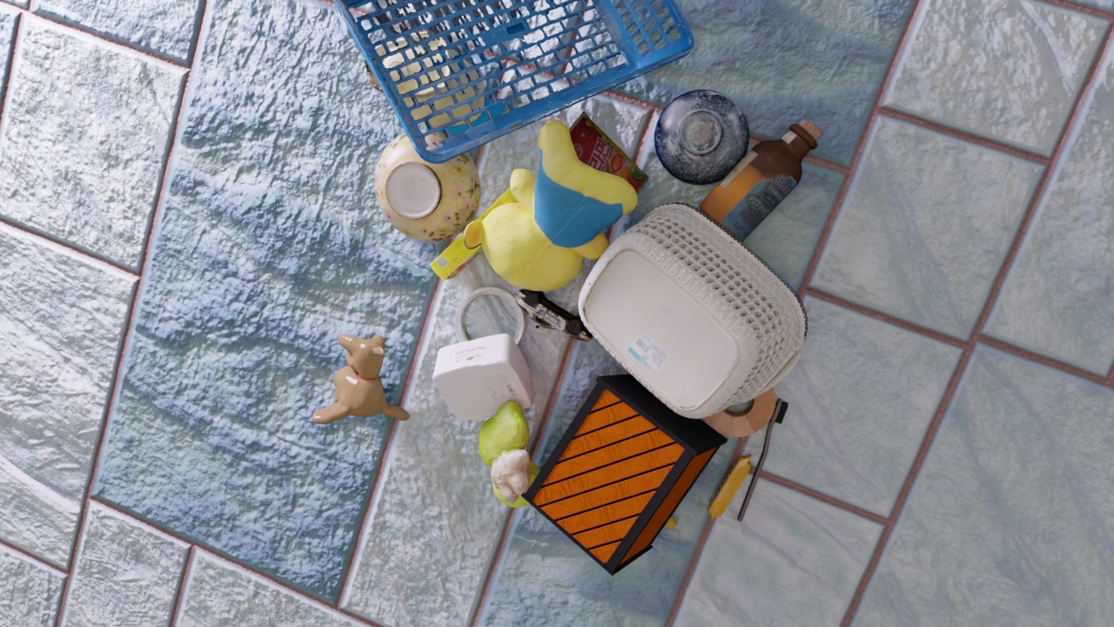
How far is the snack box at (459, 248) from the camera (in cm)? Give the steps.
Edges: (515, 197), (436, 275)
Actual span ≈ 14.2 cm
Span in the image = √((515 - 436)² + (275 - 197)²) = 111 px
Focal length ≈ 800 px
Depth = focal length · actual span / span in the image = 800 · 14.2 / 111 = 102.3 cm
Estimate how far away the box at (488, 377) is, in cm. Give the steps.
Edges: (436, 387), (528, 368)
Actual span ≈ 12.3 cm
Span in the image = √((528 - 436)² + (387 - 368)²) = 94 px
Depth = focal length · actual span / span in the image = 800 · 12.3 / 94 = 104.7 cm
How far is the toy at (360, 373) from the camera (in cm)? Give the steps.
Edges: (312, 415), (409, 415)
Actual span ≈ 12.9 cm
Span in the image = 409 - 312 = 97 px
Depth = focal length · actual span / span in the image = 800 · 12.9 / 97 = 106.4 cm
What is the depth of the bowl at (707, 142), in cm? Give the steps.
Edges: (654, 135), (749, 135)
Actual span ≈ 11.4 cm
Span in the image = 749 - 654 = 95 px
Depth = focal length · actual span / span in the image = 800 · 11.4 / 95 = 96.0 cm
